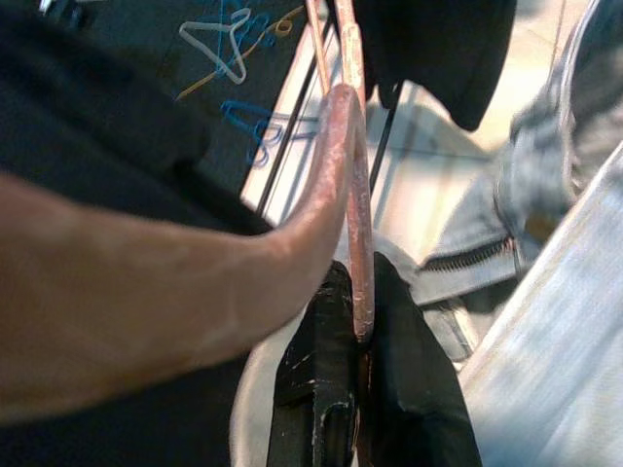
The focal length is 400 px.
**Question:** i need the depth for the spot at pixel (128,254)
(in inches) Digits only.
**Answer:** 2.8

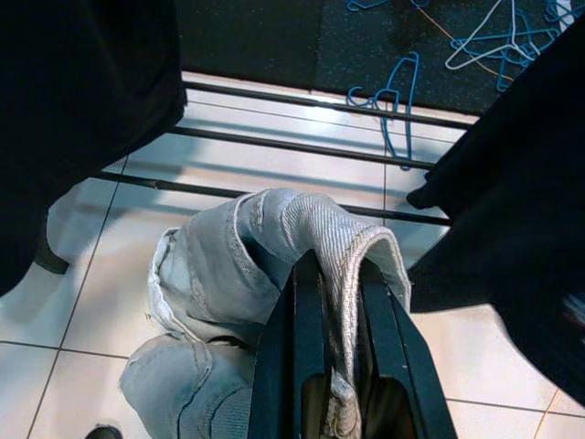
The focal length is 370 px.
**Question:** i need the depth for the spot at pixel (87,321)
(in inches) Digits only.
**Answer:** 25.7

